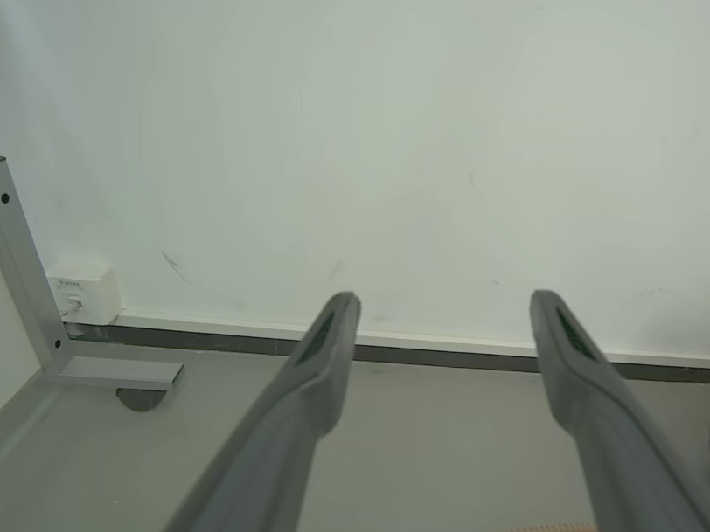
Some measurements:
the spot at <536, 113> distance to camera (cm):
57.4
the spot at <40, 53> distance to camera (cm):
63.2
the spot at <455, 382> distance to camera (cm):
78.5
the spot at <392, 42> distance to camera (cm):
56.0
